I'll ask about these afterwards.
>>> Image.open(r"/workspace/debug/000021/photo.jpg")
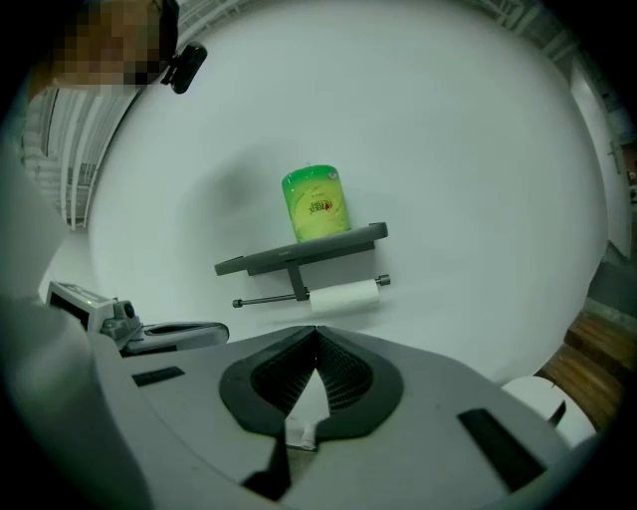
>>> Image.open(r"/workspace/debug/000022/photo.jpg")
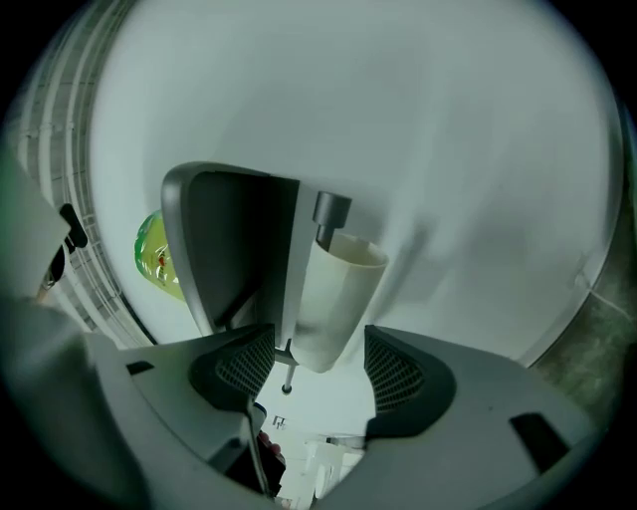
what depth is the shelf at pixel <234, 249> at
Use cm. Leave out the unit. 11.5
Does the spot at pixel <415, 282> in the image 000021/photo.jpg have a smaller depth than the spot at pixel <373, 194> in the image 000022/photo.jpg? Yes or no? no
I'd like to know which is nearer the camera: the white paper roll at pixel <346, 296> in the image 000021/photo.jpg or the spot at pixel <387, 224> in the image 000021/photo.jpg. white paper roll at pixel <346, 296> in the image 000021/photo.jpg
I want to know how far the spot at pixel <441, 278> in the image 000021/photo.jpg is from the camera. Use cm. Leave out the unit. 27.1
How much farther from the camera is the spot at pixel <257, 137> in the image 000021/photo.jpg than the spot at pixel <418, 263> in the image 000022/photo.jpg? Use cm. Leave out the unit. 13.9
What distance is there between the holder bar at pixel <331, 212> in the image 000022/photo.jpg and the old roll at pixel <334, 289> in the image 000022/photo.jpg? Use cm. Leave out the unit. 3.7
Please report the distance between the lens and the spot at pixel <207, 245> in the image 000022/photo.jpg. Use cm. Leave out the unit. 8.1
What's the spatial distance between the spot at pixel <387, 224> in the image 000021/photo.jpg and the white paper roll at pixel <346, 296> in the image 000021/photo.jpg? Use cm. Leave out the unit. 16.3
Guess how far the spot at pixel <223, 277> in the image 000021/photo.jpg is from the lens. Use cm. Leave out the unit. 34.6
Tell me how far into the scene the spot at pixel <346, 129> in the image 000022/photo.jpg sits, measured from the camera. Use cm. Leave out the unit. 10.8
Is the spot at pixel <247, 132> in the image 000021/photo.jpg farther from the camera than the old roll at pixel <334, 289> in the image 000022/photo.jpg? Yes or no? yes
